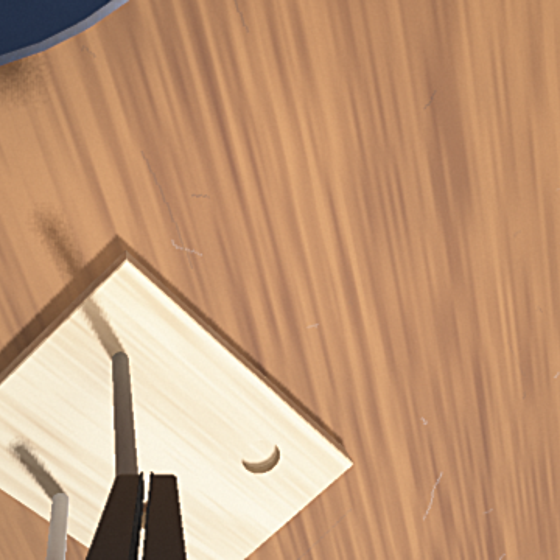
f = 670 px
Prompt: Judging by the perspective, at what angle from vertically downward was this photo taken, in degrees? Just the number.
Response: 25

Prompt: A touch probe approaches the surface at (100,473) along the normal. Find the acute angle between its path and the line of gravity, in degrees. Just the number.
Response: 0

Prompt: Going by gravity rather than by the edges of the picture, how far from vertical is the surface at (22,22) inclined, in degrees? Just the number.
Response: 30

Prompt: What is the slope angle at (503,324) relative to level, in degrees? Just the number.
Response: 0

